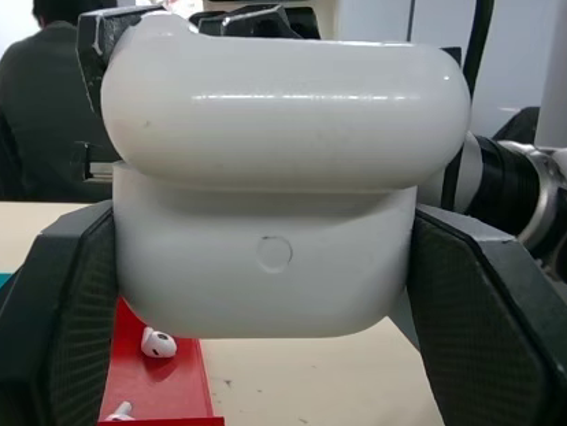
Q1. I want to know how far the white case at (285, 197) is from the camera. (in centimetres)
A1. 8.6

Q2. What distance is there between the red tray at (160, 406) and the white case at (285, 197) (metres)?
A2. 0.226

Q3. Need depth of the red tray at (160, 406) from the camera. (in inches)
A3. 10.9

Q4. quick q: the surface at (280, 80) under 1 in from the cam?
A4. No.

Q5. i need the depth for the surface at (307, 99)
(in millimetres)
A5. 77

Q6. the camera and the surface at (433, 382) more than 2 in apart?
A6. Yes.

